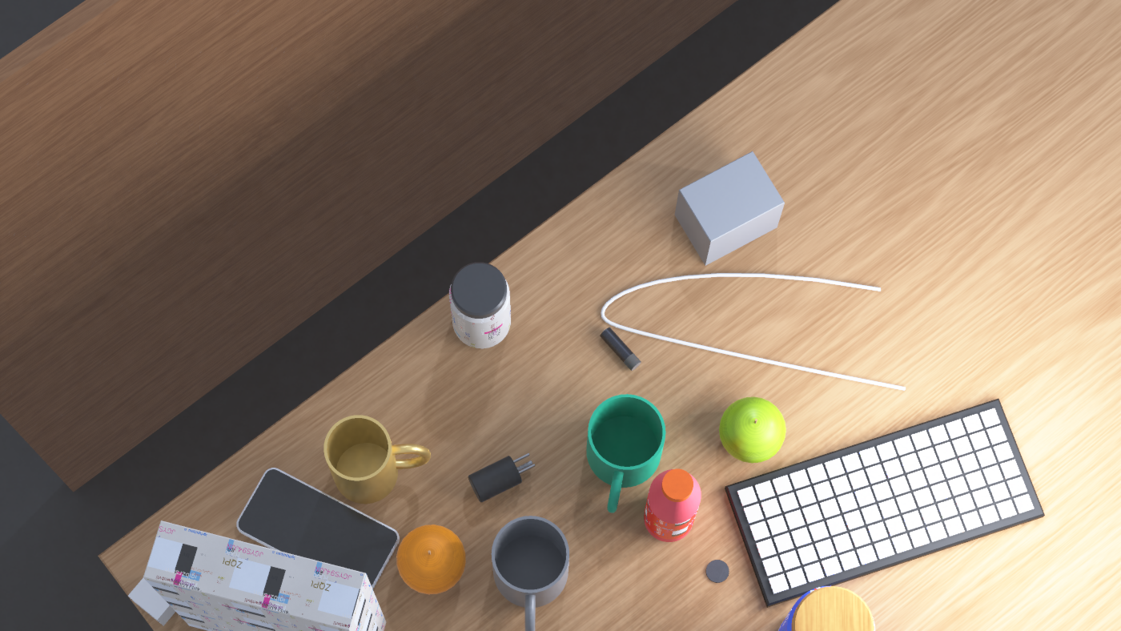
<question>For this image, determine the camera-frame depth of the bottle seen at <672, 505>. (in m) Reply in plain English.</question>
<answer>Seen from the camera, the bottle seen at <672, 505> lies at a depth of 2.18 metres.</answer>
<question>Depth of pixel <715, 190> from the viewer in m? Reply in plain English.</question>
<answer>The camera sees pixel <715, 190> at a depth of 2.33 metres.</answer>
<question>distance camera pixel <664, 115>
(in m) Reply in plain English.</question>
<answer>From the lens, pixel <664, 115> is about 3.45 metres away.</answer>
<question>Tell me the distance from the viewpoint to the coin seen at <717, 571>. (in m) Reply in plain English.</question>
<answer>From the look of it, the coin seen at <717, 571> is 2.29 metres from the camera.</answer>
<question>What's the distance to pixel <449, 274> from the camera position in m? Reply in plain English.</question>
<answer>Pixel <449, 274> has a depth from the camera of 3.37 metres.</answer>
